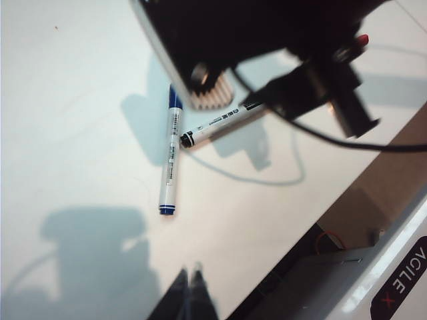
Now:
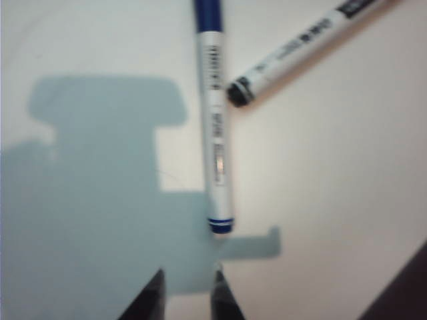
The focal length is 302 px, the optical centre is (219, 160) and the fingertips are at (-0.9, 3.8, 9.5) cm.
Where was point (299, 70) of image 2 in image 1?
[222, 133]
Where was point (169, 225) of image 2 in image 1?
[135, 209]
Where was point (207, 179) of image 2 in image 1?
[162, 183]
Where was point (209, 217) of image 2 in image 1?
[160, 204]
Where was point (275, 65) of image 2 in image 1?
[207, 127]
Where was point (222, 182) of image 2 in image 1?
[170, 183]
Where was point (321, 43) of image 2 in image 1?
[232, 120]
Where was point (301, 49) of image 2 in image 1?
[222, 121]
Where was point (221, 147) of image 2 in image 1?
[172, 164]
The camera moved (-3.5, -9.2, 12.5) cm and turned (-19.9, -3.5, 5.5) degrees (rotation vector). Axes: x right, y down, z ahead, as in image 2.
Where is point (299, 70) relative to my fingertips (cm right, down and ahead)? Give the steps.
Same point in image 1: (222, 133)
Lens distortion: small
With the camera's turn undone = (222, 133) rotated by (19.9, 3.5, -5.5) degrees = (234, 18)
Shift in x = 234 − 299 = -65 px
Pixels from centre = 234 − 219 = 15 px
Depth = (focal length × move right − pixels from centre × move ahead) ÷ shift = (302 × (-3.5) − 15 × 12.5) ÷ (-65) = (-1057 − 187.5) ÷ (-65) = -1244.5 ÷ (-65) = 19.1 cm
Right of the camera = (x − centre x) × depth ÷ focal length = (299 − 219) × 19.1 ÷ 302 = 5.1 cm
Down from the camera = (y − centre y) × depth ÷ focal length = (70 − 160) × 19.1 ÷ 302 = -5.7 cm
Offset = (right, down, depth) − fingertips = (5.1, -5.7, 19.1) − (-0.9, 3.8, 9.5) = (6.0, -9.5, 9.6) cm
Is that point where the fingertips would close? no
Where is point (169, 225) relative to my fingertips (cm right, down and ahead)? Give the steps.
Same point in image 1: (135, 209)
Lens distortion: small
With the camera's turn undone = (135, 209) rotated by (19.9, 3.5, -5.5) degrees = (155, 110)
Shift in y = 110 − 225 = -115 px
Pixels from centre = 110 − 160 = -50 px
Depth = (focal length × move down − pixels from centre × move ahead) ÷ shift = (302 × (-9.2) − (-50) × 12.5) ÷ (-115) = (-2778.4 − (-625)) ÷ (-115) = -2153.4 ÷ (-115) = 18.7 cm
Right of the camera = (x − centre x) × depth ÷ focal length = (169 − 219) × 18.7 ÷ 302 = -3.1 cm
Down from the camera = (y − centre y) × depth ÷ focal length = (225 − 160) × 18.7 ÷ 302 = 4.0 cm
Offset = (right, down, depth) − fingertips = (-3.1, 4.0, 18.7) − (-0.9, 3.8, 9.5) = (-2.2, 0.2, 9.2) cm
Is that point where the fingertips would close? no
